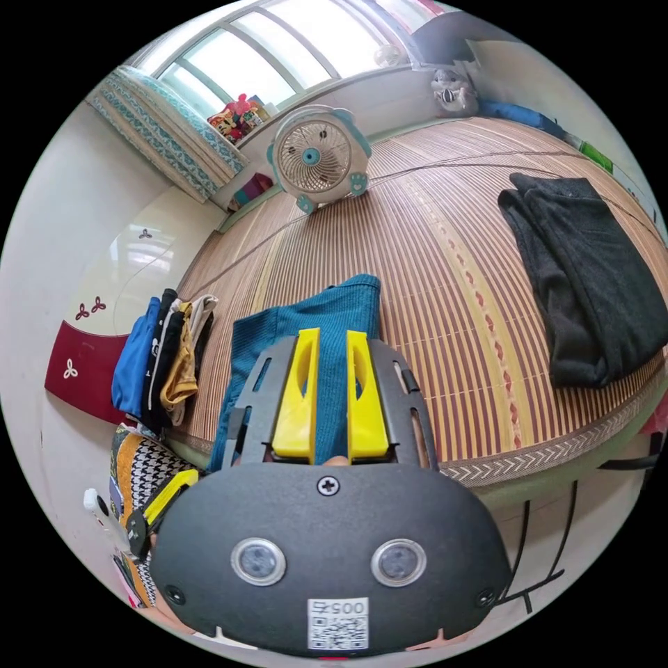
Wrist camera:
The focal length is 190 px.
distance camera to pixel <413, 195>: 331 millimeters
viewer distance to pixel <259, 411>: 69 millimeters
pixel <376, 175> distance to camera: 457 millimeters
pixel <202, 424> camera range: 358 millimeters
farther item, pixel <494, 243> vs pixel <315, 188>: pixel <315, 188>
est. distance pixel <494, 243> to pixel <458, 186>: 190 millimeters
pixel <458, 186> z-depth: 277 millimeters
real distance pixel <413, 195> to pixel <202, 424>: 688 millimeters
